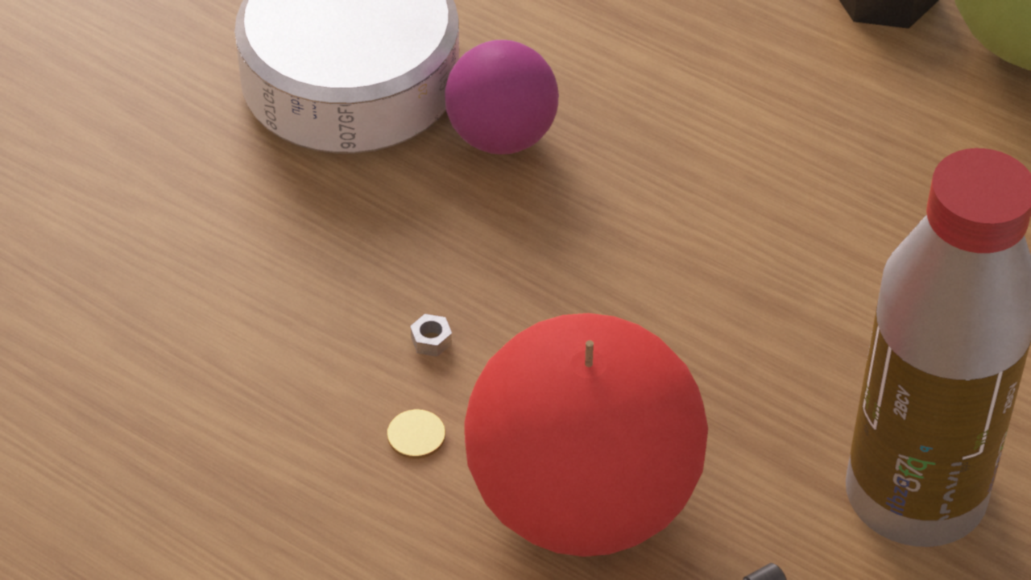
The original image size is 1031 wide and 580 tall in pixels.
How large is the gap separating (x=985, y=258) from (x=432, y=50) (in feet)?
0.888

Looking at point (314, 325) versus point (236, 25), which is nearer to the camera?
point (314, 325)

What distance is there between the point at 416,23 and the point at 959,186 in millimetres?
277

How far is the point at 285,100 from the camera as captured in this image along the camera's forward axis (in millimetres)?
890

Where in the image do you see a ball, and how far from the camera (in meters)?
[502, 97], 0.877 meters

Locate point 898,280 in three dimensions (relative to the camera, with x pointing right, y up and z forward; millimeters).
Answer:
(115, 3, 720)

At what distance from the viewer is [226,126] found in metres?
0.918

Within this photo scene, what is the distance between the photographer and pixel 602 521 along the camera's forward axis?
74.7 centimetres

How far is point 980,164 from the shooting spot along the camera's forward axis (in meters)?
0.700

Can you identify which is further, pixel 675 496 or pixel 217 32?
pixel 217 32

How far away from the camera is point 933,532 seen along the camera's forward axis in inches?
30.95

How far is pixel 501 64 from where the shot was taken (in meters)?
0.880

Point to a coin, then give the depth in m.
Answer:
(416, 433), 0.820 m

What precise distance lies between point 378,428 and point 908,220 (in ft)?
0.708

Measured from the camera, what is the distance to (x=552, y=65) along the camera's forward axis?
940 millimetres

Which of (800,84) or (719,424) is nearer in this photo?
(719,424)

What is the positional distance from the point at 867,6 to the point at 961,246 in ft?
0.897

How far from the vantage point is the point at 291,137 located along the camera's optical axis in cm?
90.4

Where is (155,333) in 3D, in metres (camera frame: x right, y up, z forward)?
(-0.128, -0.016, 0.851)
